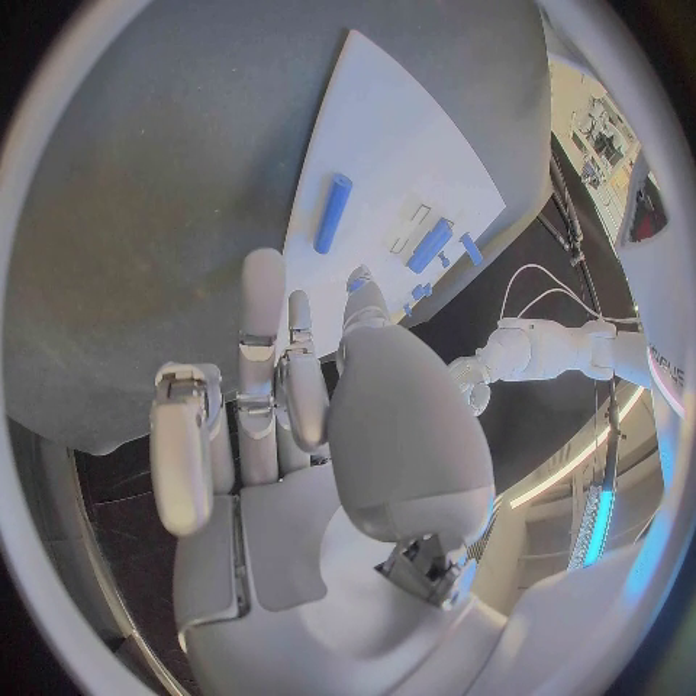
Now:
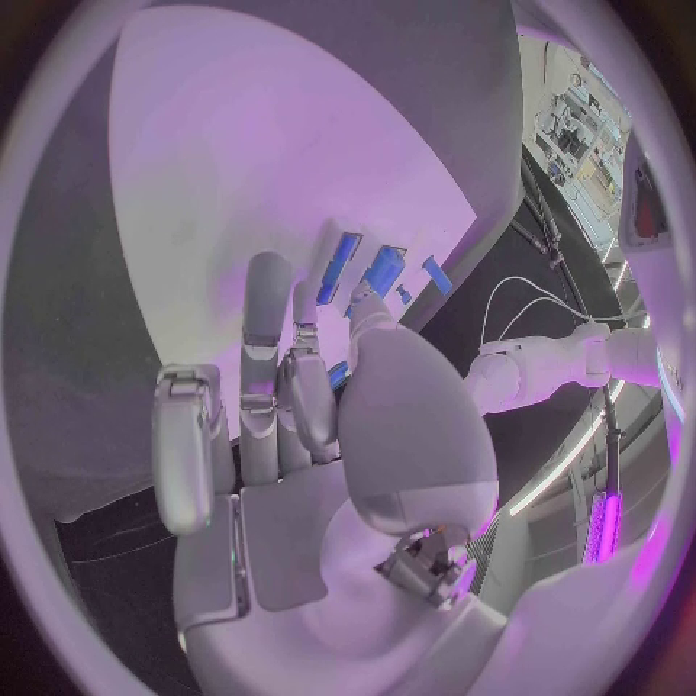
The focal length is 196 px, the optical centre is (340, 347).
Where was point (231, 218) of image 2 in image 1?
[366, 181]
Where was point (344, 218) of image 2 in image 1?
[420, 195]
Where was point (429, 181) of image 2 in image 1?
[473, 177]
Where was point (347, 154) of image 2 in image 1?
[431, 157]
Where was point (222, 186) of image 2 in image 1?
[368, 161]
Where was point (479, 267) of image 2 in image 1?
[505, 251]
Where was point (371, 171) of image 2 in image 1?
[441, 169]
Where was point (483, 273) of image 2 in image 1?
[509, 257]
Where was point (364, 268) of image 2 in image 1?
[426, 232]
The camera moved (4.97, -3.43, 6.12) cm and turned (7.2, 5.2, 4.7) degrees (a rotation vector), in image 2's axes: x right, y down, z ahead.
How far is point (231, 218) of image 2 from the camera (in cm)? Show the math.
In image 1: (366, 181)
Lens distortion: too large to triangulate
Depth by eye ≈ 7.4 cm
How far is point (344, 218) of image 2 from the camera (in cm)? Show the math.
In image 1: (420, 195)
Lens distortion: too large to triangulate
Depth by eye ≈ 11.4 cm
